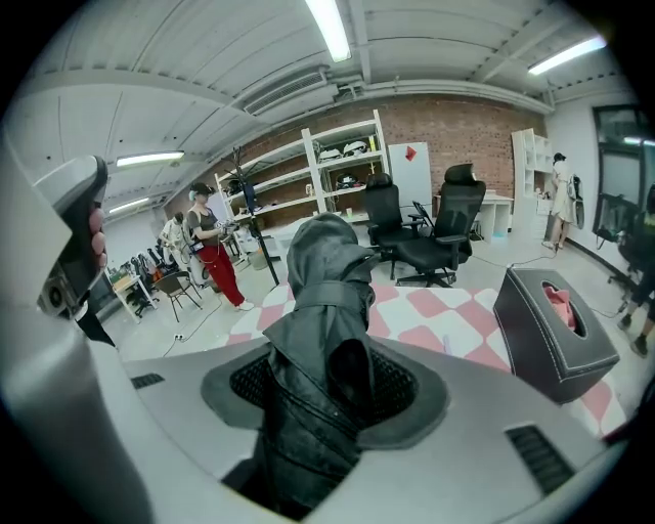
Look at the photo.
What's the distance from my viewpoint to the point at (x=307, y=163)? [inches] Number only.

100.5

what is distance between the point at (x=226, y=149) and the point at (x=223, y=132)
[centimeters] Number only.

48.2

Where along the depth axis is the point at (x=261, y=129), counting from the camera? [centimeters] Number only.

237.2

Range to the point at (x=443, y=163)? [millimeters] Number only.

1996

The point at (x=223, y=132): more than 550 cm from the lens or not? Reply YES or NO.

NO

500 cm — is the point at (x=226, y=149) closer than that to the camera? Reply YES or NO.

YES

